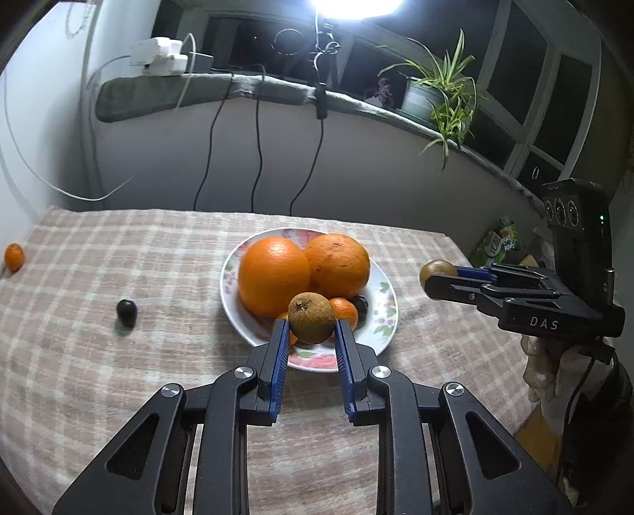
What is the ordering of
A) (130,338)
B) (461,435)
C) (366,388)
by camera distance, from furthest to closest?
(130,338), (366,388), (461,435)

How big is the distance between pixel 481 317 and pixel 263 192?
46.0 centimetres

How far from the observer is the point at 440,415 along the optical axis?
2.44 inches

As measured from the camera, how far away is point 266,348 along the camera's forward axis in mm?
97

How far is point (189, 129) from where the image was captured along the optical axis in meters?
0.349

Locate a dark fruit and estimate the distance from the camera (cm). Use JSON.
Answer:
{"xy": [127, 312], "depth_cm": 17.1}

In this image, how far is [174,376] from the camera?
160 millimetres

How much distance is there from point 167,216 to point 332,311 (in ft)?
0.942

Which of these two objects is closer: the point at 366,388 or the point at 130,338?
the point at 366,388

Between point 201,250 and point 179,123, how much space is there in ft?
0.865

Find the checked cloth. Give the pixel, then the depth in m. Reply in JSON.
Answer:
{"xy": [119, 376], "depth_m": 0.139}

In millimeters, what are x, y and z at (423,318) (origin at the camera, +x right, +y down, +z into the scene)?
(139, 69, 279)

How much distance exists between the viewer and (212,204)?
0.462 metres

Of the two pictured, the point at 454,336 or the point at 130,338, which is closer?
the point at 130,338

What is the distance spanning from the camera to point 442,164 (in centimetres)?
49.8

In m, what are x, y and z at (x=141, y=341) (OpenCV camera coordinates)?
(-0.153, 0.070, 0.171)

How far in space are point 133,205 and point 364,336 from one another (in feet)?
1.700

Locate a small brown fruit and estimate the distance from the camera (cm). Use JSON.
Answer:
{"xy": [311, 323], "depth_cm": 11.5}

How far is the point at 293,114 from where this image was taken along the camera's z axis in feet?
1.229

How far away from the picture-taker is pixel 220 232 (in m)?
0.305
